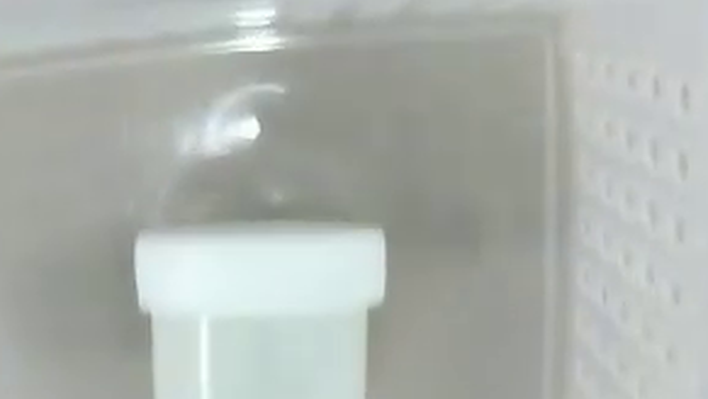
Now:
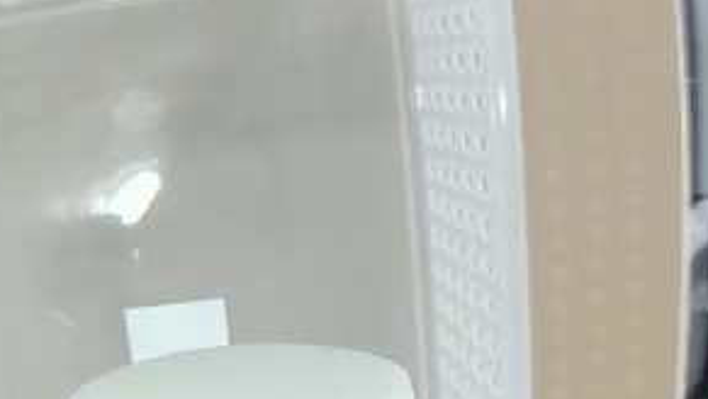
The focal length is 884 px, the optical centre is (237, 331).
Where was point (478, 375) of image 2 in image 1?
out of view
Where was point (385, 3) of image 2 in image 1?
[538, 75]
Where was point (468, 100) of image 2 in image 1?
[652, 276]
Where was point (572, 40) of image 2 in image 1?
out of view
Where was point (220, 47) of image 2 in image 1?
[296, 126]
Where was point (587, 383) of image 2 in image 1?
out of view
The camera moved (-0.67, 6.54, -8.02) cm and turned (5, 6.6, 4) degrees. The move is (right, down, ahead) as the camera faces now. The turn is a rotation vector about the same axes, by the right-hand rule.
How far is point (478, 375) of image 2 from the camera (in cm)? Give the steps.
In image 1: out of view, so can't triangulate
Estimated depth ≈ 27.5 cm
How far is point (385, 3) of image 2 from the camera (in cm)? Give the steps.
In image 1: (538, 75)
Lens distortion: too large to triangulate
Estimated depth ≈ 28.5 cm
